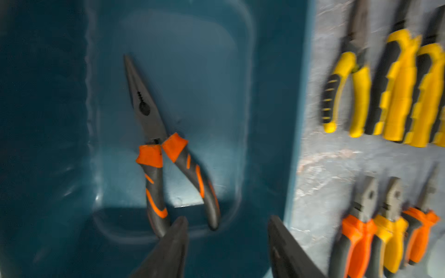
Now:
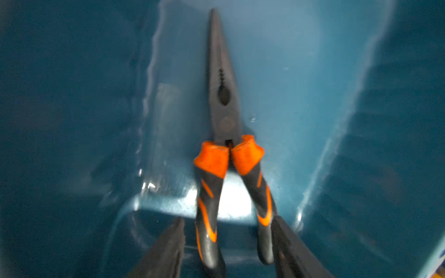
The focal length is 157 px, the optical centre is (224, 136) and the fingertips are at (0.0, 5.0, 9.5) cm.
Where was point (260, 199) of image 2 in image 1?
[192, 179]
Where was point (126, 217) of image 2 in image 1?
[93, 216]
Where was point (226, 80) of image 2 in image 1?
[144, 97]
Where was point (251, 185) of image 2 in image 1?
[183, 168]
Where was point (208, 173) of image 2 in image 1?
[145, 166]
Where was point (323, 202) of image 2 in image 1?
[248, 171]
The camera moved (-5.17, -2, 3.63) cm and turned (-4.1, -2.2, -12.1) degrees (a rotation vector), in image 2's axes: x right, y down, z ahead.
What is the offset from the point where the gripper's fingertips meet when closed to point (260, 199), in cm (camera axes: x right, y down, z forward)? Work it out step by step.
In image 1: (192, 179)
Lens distortion: small
Corrected for the turn = (192, 179) rotated by (4.1, 2.2, 12.1) degrees = (192, 160)
Parallax in x = 192 - 260 = -68 px
Pixels from centre = 192 - 224 = -32 px
Depth = (focal length * move right - pixels from centre * move ahead) / parallax = (157 * (-5.17) - (-32) * 3.63) / (-68) = (-811.69 - (-116.16)) / (-68) = -695.53 / (-68) = 10.2 cm
Right of the camera ≈ 2.3 cm
Down from the camera ≈ 3.8 cm
Offset = (right, down, depth) - fingertips = (2.3, 3.8, 10.2) - (0.0, 5.0, 9.5) = (2.3, -1.2, 0.7) cm
If I closed now, would that point be between the fingertips? maybe
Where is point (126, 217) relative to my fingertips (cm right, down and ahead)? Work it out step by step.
In image 1: (93, 216)
Lens distortion: small
Corrected for the turn = (93, 216) rotated by (4.1, 2.2, 12.1) degrees = (94, 174)
Parallax in y = 174 - 217 = -43 px
Pixels from centre = 174 - 136 = 38 px
Depth = (focal length * move down - pixels from centre * move ahead) / parallax = (157 * (-2) - 38 * 3.63) / (-43) = (-314 - 137.94) / (-43) = -451.94 / (-43) = 10.5 cm
Right of the camera ≈ -6.6 cm
Down from the camera ≈ 5.1 cm
Offset = (right, down, depth) - fingertips = (-6.6, 5.1, 10.5) - (0.0, 5.0, 9.5) = (-6.6, 0.1, 1.0) cm
If I closed now, would that point be between the fingertips? no
